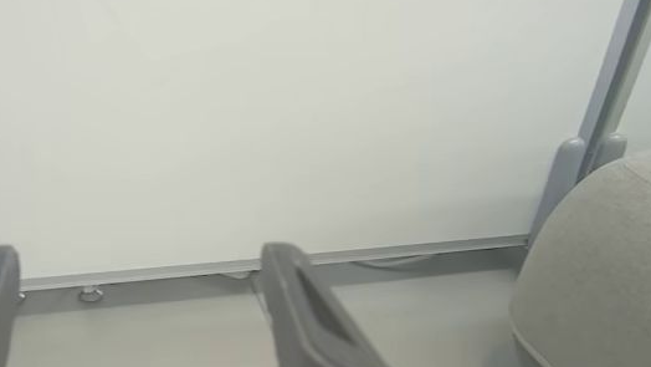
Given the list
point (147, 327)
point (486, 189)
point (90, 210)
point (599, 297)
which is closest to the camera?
point (599, 297)

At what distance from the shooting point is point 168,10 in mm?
703

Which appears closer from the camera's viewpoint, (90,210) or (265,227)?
(90,210)

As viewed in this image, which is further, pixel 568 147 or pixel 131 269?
pixel 568 147

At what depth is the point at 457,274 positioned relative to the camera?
1.117 metres

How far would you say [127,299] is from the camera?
2.989ft

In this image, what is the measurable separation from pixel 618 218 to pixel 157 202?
0.520 metres

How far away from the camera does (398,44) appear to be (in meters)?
0.852

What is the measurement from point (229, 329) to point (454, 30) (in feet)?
1.676

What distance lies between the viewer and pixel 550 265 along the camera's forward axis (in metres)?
0.745

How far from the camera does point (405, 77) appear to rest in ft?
2.887

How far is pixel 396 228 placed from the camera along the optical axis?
1.003 metres

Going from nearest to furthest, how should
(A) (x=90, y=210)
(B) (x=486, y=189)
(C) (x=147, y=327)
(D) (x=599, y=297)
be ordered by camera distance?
(D) (x=599, y=297), (A) (x=90, y=210), (C) (x=147, y=327), (B) (x=486, y=189)

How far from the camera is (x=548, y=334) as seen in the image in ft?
2.432

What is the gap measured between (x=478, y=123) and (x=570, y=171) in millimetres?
202

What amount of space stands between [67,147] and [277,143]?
28.4 cm

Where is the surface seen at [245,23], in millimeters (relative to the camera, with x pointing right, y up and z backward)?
(-96, 195, -751)

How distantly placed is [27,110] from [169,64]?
0.184m

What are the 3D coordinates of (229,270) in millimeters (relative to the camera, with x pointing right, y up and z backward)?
(-142, -132, -912)

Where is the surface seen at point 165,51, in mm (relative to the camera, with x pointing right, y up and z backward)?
(-189, 161, -723)

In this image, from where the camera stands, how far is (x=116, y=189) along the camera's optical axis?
2.556 ft

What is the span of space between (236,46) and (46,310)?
0.489m
